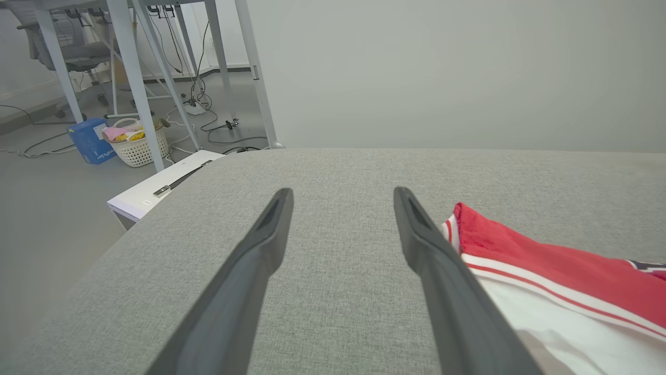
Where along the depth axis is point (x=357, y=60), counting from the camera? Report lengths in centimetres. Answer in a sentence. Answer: Point (x=357, y=60) appears at a camera distance of 56.8 centimetres.
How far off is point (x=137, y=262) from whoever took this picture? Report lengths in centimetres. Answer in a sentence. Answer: Point (x=137, y=262) has a depth from the camera of 26.8 centimetres.
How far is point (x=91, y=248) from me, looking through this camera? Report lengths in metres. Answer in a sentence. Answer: Point (x=91, y=248) sits 0.858 metres from the camera.
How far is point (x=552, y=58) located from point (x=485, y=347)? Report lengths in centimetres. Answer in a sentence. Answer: Between point (x=552, y=58) and point (x=485, y=347), the distance is 64.3 centimetres.
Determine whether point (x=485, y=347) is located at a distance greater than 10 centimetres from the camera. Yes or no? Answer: No
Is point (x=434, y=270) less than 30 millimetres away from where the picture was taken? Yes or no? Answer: No
